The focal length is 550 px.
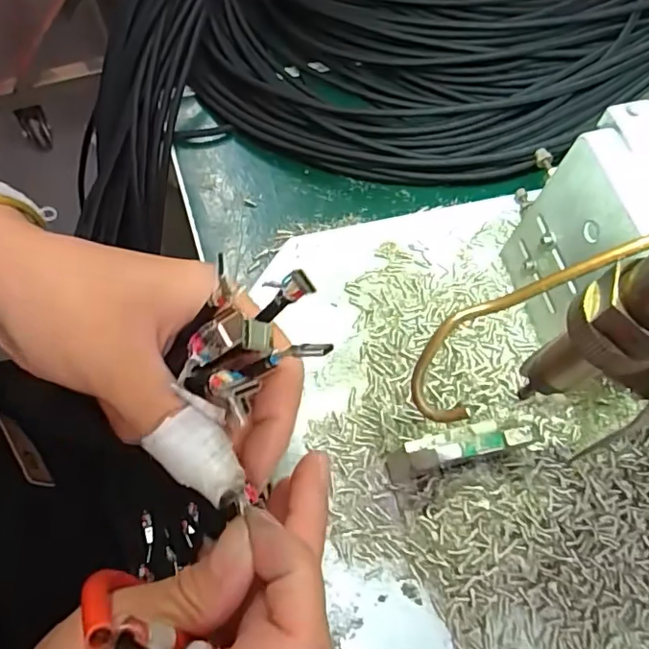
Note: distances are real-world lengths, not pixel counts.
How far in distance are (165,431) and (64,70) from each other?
3.997ft

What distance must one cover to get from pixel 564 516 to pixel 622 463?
3.7cm

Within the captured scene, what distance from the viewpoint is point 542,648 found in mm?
205

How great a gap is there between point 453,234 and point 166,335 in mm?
159

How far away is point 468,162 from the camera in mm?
346

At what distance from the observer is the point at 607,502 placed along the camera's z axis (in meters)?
0.221

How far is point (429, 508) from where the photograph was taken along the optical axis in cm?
21.5

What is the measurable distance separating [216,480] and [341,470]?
0.243 ft

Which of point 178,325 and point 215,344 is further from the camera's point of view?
point 178,325

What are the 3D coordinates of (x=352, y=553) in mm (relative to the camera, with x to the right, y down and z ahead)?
(11, 89, 213)

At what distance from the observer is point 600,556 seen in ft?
0.705

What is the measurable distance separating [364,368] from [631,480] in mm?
120

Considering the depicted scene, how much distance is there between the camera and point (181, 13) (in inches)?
11.83

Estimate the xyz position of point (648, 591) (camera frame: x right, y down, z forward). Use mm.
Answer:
(126, 104, 213)

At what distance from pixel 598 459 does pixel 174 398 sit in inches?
6.90

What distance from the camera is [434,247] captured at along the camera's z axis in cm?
27.2

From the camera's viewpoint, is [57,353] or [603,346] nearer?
[603,346]

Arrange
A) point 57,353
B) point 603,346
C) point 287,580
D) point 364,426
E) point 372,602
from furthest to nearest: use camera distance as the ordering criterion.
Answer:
1. point 364,426
2. point 372,602
3. point 57,353
4. point 287,580
5. point 603,346

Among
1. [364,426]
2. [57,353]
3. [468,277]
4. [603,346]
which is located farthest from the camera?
[468,277]

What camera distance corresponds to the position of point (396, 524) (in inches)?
8.54

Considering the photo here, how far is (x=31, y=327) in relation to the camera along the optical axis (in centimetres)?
17.1

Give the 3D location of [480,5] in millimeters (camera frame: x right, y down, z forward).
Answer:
(89, -183, 314)

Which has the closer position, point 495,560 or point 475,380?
point 495,560
